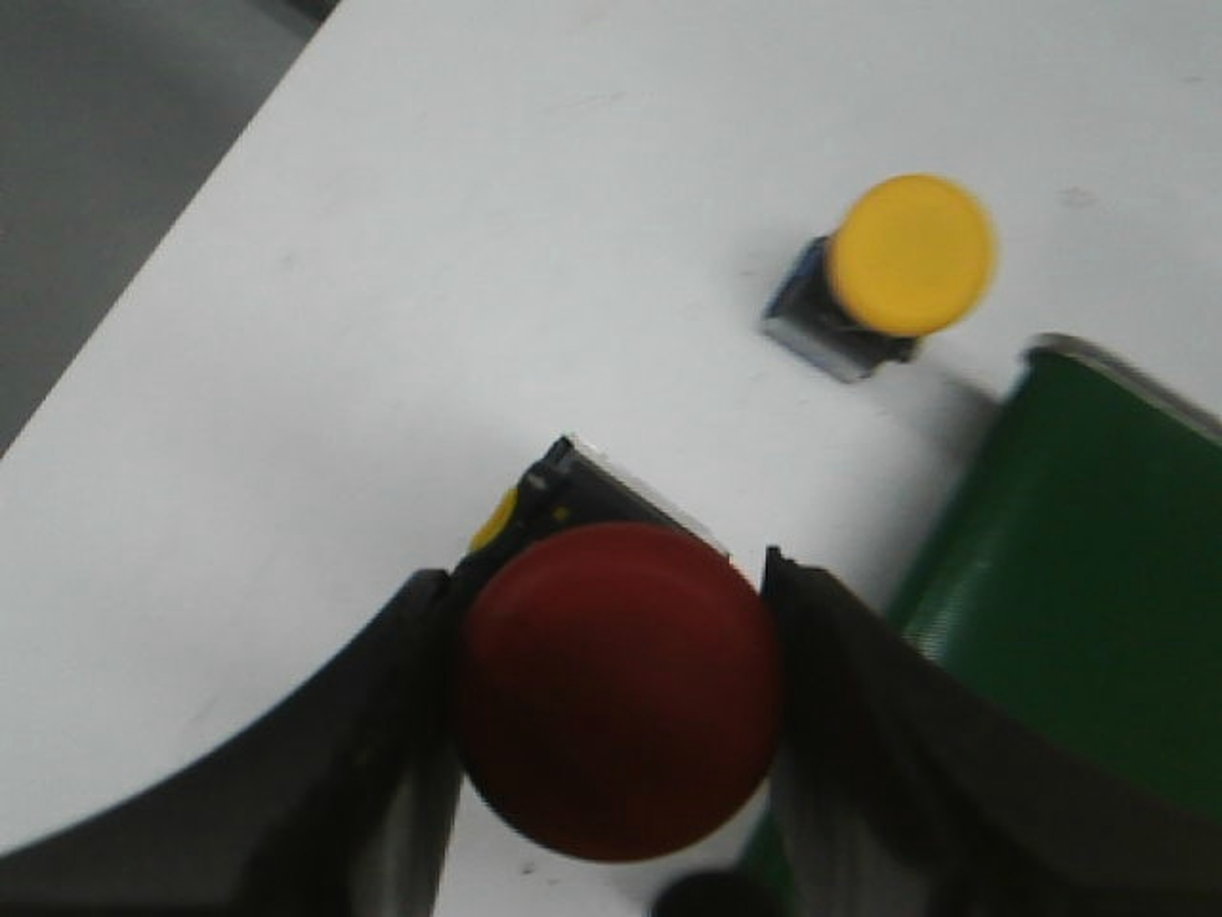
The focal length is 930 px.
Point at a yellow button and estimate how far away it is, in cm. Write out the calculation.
Location: (909, 253)
Edge pixels: (853, 316), (971, 197)
Apparent size = sqrt((971 - 853)**2 + (316 - 197)**2) = 168 px
Physical size ~ 4.0 cm
Depth = focal length * physical size / apparent size = 930 * 4.0 / 168 = 22.1 cm
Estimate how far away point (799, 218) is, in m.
0.299
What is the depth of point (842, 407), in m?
0.293
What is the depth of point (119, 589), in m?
0.278
